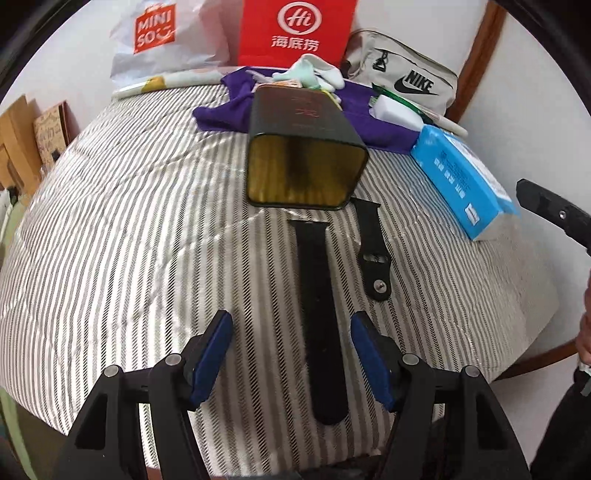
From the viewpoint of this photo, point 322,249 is 15.8 centimeters away.
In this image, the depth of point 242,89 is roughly 23.0 centimeters.
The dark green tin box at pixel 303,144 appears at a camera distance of 12.5 centimeters.
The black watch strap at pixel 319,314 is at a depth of 13.3 centimeters.
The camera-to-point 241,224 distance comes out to 15.6 centimeters.
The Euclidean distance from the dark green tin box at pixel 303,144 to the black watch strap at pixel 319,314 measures 10.3 centimeters.
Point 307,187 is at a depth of 15.6 centimeters.
